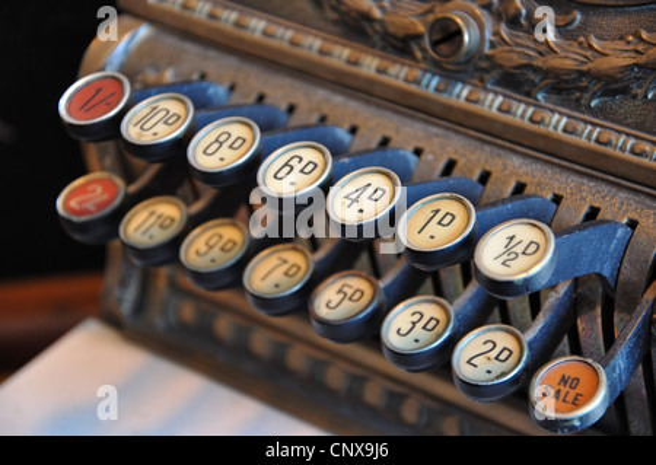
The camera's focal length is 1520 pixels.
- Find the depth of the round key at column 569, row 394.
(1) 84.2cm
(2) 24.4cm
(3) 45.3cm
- 3
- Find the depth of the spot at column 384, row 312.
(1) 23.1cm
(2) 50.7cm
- 2
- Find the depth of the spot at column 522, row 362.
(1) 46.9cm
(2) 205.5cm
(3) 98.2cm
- 1
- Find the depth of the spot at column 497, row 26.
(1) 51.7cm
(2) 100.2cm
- 1
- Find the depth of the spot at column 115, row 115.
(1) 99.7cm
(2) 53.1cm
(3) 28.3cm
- 2
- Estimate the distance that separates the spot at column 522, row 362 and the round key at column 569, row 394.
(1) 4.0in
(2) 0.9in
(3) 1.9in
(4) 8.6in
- 2
